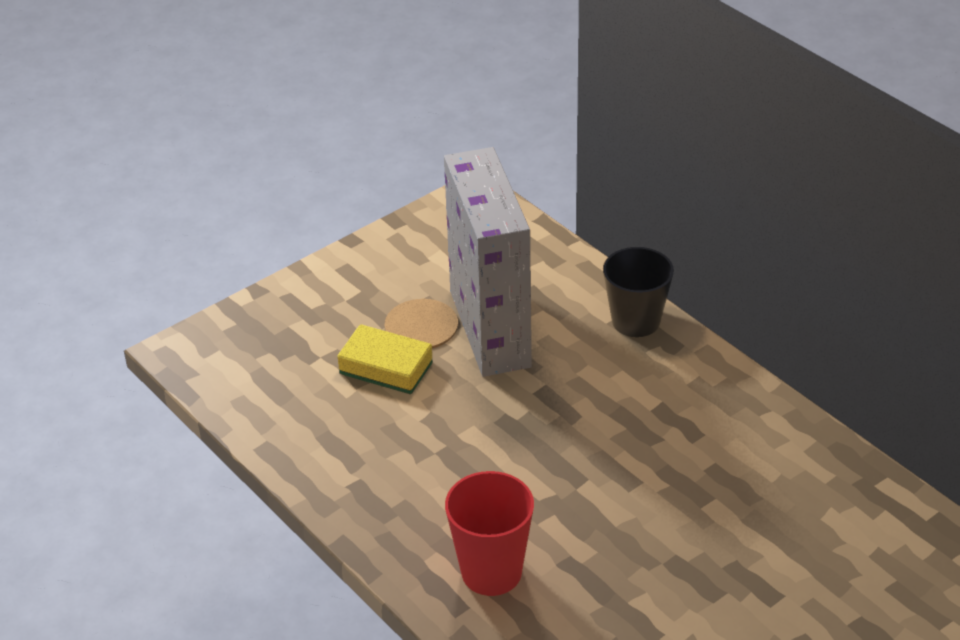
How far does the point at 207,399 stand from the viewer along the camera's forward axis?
2.026 metres

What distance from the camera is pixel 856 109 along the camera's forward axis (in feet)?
6.556

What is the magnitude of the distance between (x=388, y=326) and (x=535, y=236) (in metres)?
0.242

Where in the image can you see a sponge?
(385, 359)

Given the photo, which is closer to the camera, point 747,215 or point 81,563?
point 747,215

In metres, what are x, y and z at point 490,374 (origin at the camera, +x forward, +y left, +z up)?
(2.041, -0.012, -0.062)

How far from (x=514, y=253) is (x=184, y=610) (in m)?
1.022

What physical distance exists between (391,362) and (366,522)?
0.216 meters

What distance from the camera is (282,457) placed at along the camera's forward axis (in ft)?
6.413

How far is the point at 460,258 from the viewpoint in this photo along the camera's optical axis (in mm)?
2038

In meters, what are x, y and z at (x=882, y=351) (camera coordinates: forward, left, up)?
(2.149, -0.480, -0.038)

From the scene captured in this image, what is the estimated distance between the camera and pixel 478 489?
1.798 metres

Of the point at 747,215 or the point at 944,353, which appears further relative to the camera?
the point at 747,215

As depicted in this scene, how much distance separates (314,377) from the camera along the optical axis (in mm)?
2048

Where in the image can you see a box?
(489, 260)

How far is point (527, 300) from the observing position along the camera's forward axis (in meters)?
1.982

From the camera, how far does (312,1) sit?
155.79 inches

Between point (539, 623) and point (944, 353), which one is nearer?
point (539, 623)

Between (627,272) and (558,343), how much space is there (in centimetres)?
11.7
